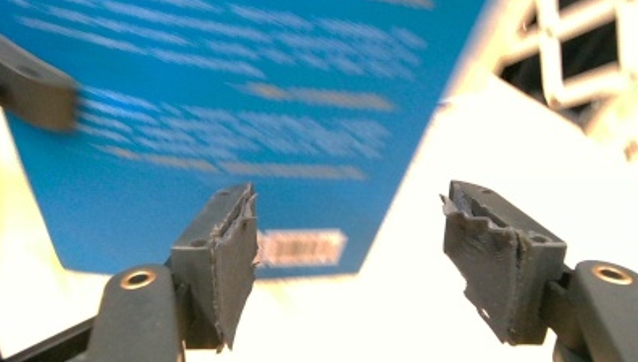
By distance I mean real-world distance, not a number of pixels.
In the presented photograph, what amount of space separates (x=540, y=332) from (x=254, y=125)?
11.2 centimetres

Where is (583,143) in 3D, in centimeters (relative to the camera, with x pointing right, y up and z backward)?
(29.9, 4.3, -39.0)

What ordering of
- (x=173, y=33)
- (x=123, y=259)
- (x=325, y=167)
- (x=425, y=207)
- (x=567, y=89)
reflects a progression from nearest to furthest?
(x=173, y=33), (x=325, y=167), (x=123, y=259), (x=425, y=207), (x=567, y=89)

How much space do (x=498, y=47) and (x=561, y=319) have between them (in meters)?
0.346

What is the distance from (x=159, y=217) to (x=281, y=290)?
0.082 metres

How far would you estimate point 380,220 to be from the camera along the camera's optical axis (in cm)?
18.5

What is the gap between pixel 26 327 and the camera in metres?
0.170

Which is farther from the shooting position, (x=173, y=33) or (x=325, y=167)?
(x=325, y=167)

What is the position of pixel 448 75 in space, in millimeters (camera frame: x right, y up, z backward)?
(50, 41, -134)

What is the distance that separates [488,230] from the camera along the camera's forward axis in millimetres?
80

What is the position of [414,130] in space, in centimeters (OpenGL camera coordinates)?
(4.1, 2.2, -14.9)

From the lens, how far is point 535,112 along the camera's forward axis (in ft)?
1.393

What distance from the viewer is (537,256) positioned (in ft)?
0.223

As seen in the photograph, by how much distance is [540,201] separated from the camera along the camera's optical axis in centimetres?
30.5

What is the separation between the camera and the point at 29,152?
138mm

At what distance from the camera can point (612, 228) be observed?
294 mm

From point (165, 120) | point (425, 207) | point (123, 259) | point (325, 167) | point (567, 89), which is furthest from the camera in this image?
point (567, 89)

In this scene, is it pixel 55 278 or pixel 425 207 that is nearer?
pixel 55 278

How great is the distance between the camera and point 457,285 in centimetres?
22.8

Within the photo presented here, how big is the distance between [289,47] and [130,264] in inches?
5.69

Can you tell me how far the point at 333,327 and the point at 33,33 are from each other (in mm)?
182

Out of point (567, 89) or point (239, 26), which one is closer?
point (239, 26)

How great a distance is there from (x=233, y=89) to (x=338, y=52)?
0.132 ft
